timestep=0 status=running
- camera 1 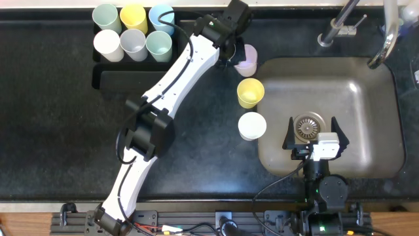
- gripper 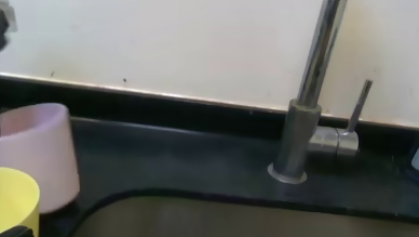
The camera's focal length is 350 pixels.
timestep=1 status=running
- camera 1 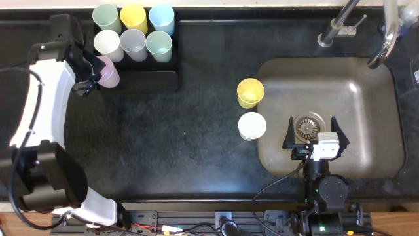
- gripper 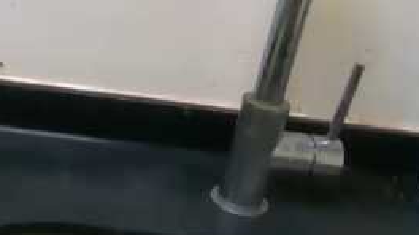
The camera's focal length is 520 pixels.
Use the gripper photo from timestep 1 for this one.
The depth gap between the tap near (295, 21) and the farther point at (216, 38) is 4 inches.
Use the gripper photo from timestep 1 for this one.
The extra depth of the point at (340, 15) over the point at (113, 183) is 3 inches.
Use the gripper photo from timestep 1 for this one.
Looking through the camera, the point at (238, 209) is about 17 inches away.
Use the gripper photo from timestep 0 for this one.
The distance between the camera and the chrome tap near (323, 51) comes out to 15 inches.
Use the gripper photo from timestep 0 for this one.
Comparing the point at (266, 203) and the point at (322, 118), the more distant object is the point at (322, 118).
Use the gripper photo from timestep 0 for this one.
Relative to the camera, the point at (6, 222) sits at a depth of 10 inches.
